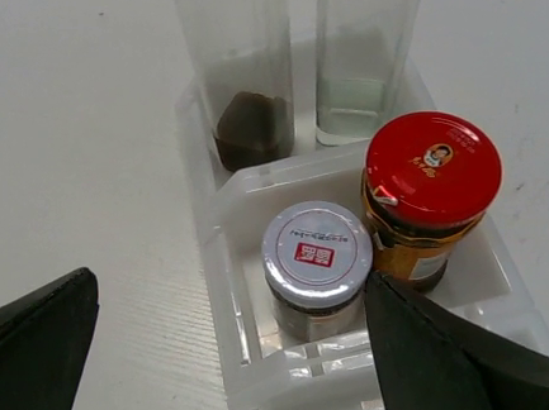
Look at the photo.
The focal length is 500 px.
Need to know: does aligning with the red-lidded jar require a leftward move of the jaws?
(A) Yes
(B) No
(B) No
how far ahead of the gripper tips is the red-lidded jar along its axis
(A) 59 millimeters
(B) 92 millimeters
(B) 92 millimeters
